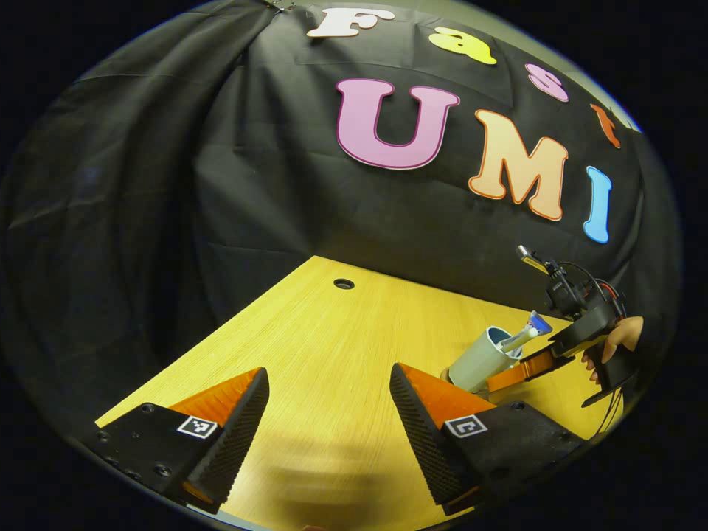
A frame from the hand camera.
- 3D distance between the spot at (x=401, y=234) and the spot at (x=243, y=219): 477 mm
- more remote of the spot at (x=243, y=219) and the spot at (x=150, y=197): the spot at (x=243, y=219)
- depth at the spot at (x=286, y=226): 678 mm
- lens-to-spot at (x=501, y=282) distance: 649 mm
- distance from the spot at (x=409, y=265) to the spot at (x=286, y=226): 391 mm
- depth reading for the spot at (x=401, y=234): 659 mm
- the spot at (x=409, y=265) z-depth: 694 mm
- the spot at (x=276, y=349) camera depth: 328 mm
